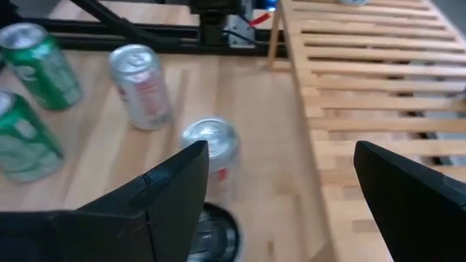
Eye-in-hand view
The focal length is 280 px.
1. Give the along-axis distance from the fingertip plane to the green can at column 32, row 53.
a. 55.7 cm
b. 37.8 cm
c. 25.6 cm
c
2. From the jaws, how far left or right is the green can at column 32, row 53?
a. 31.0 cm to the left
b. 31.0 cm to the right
a
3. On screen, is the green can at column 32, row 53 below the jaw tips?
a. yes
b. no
b
